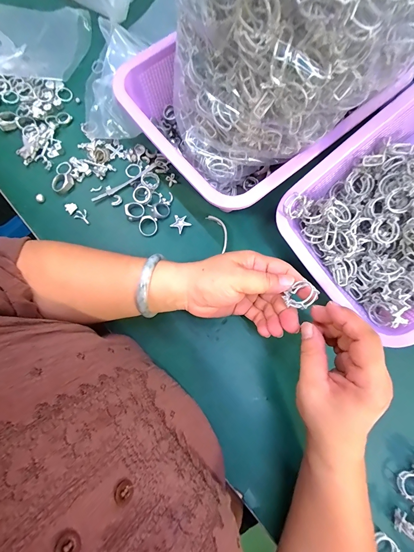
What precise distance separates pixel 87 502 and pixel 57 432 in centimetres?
4.3

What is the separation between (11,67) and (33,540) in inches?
20.84

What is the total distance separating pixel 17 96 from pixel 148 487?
51.1 centimetres

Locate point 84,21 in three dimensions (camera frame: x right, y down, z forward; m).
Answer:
(-0.184, -0.383, 0.395)

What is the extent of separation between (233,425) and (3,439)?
22.2 centimetres

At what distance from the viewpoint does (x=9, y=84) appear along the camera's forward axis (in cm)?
38.0

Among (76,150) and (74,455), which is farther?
(76,150)

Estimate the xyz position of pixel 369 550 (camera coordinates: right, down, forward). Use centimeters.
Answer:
(12.9, 21.8, 20.9)

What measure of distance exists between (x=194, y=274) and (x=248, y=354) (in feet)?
0.42

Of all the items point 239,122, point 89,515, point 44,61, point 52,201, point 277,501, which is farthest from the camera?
point 44,61

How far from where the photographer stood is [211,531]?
0.18m

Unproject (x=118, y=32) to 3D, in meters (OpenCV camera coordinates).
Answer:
(-0.105, -0.288, 0.310)

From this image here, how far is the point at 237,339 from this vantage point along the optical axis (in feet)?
1.02

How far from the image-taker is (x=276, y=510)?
26.3cm

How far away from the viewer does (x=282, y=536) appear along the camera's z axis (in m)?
0.25

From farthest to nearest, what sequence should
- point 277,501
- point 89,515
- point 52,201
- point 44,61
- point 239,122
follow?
point 44,61, point 52,201, point 277,501, point 239,122, point 89,515

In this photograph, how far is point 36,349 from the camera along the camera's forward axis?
0.19 m

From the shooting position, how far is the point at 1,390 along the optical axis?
153mm

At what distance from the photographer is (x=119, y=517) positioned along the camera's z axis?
0.524ft

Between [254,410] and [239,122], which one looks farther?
[254,410]

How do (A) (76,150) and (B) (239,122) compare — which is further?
(A) (76,150)

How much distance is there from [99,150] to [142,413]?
12.98 inches

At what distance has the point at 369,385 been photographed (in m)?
0.19
